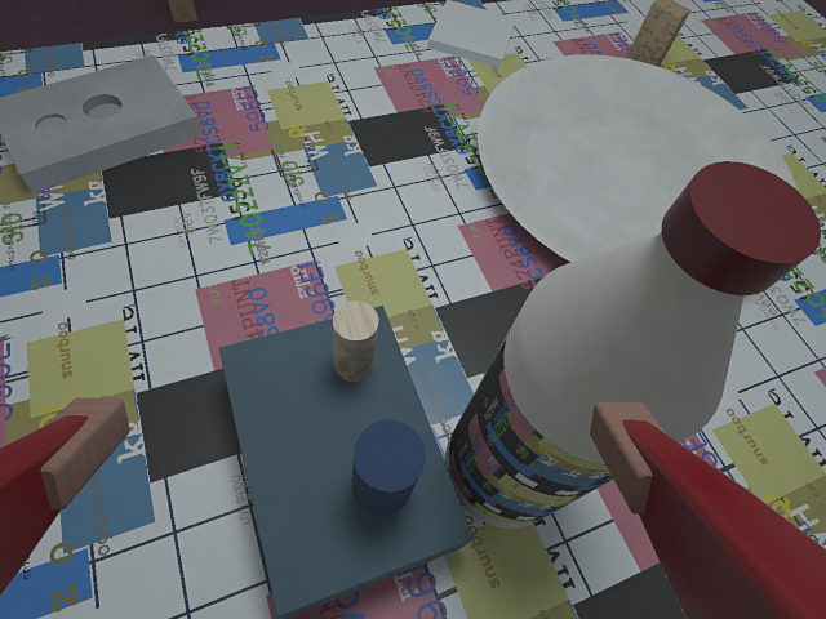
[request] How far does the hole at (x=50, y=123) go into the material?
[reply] approx. 0.003 m
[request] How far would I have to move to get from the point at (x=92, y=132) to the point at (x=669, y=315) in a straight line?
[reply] approx. 0.399 m
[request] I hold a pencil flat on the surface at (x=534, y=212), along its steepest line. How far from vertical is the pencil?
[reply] approx. 67 deg
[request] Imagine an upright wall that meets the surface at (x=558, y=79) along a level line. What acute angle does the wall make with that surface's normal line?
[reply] approx. 23 deg
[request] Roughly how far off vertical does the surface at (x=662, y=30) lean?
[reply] approx. 0 deg
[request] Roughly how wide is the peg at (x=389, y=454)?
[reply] approx. 0.029 m
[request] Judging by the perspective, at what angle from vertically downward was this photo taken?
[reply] approx. 31 deg
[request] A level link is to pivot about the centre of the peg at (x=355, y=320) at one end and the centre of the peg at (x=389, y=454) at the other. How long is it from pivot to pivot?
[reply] approx. 0.065 m
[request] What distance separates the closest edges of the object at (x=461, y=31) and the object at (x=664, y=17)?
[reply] approx. 0.113 m
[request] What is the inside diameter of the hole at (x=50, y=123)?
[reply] approx. 0.020 m
